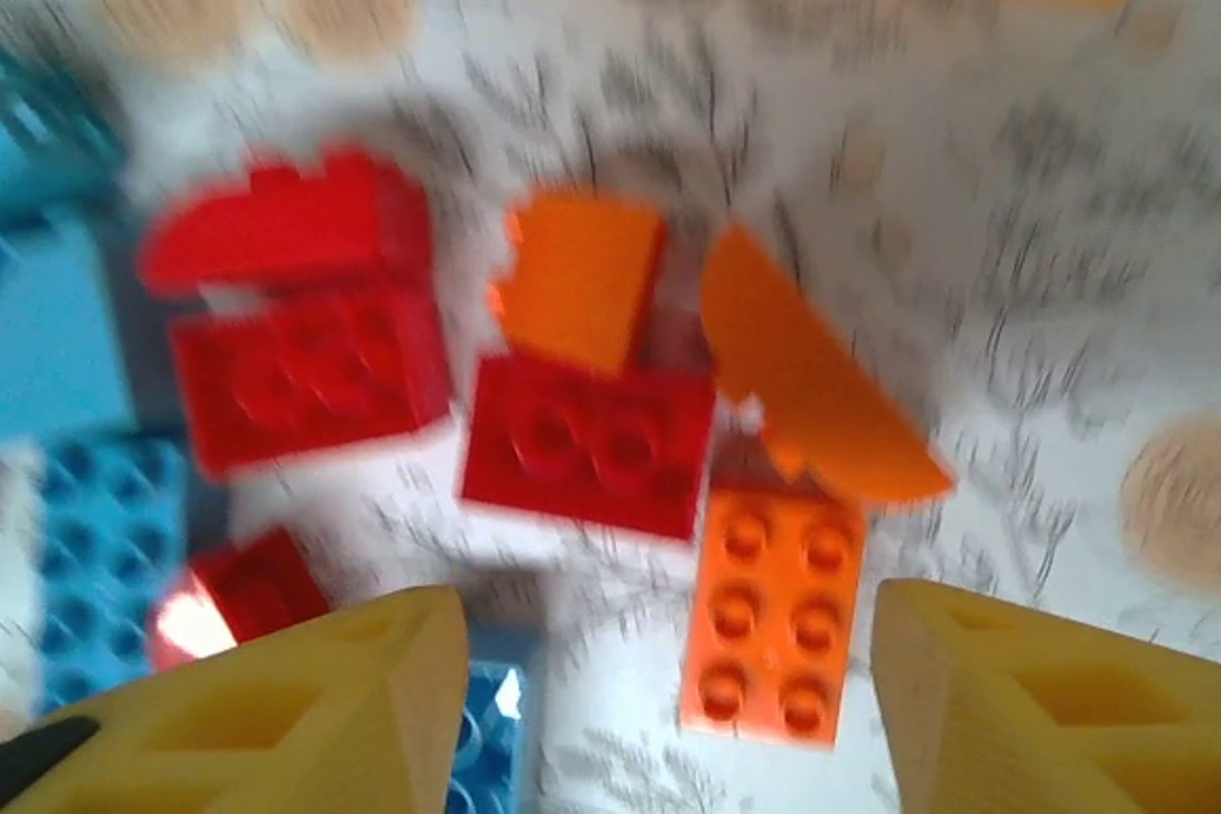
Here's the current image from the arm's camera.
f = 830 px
Does the width of the orange lego at (834, 424) exceed 1.7 inches? Answer yes or no. No.
Which direction, right or left, would a robot push the light blue lego at (112, 559) to get it to the orange lego at (834, 424)? Right.
Horizontal direction for moving the red lego at (572, 443) to the orange lego at (834, 424)? (left/right) Right.
